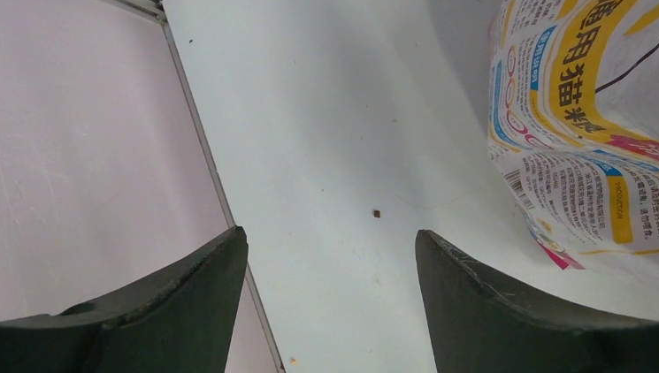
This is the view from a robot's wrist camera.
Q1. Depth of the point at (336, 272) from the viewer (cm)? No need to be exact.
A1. About 48 centimeters

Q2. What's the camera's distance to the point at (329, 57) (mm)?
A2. About 463 millimeters

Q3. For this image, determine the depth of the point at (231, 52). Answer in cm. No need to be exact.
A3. About 51 centimeters

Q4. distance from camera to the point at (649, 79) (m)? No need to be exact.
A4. About 0.12 meters

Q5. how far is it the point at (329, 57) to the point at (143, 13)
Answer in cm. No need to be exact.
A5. About 31 centimeters

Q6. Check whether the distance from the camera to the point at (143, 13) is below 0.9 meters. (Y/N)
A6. Y

